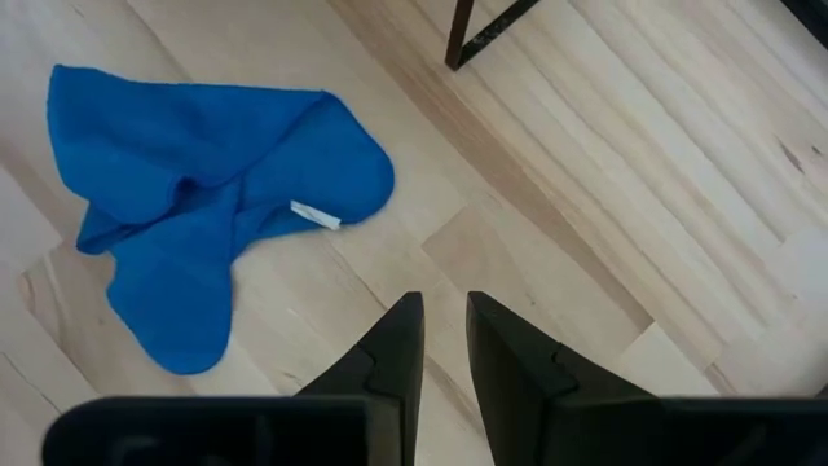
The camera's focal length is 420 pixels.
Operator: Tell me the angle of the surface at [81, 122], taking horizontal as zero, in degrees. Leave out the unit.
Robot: 27
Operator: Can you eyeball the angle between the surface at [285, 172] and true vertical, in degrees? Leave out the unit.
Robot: 86
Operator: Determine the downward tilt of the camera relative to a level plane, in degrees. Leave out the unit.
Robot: 84
